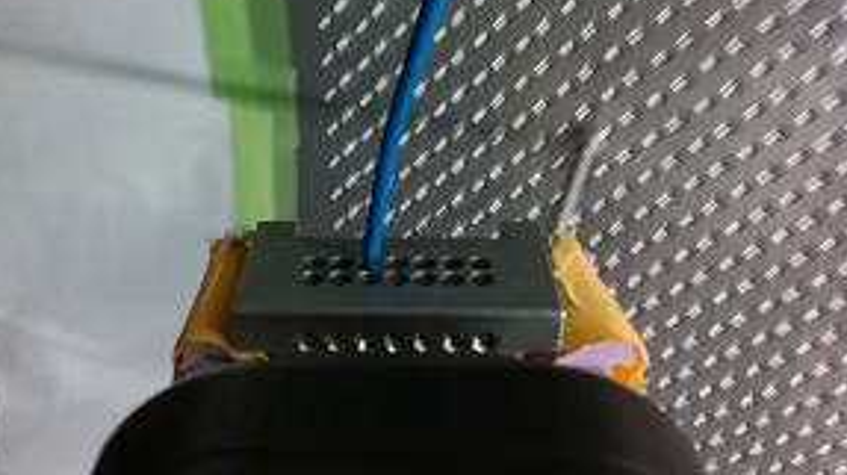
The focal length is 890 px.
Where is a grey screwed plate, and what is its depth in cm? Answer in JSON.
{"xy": [724, 10], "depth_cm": 37.1}
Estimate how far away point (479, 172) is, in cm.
44.9
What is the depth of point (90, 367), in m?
0.663
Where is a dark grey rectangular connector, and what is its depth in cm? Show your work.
Position in the image: (458, 299)
Opposite edges: (237, 292), (556, 292)
Size in the image = 556 - 237 = 319 px
Physical size ~ 4.1 cm
Depth = focal length * physical size / size in the image = 890 * 4.1 / 319 = 11.4 cm
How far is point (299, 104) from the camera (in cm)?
47.1
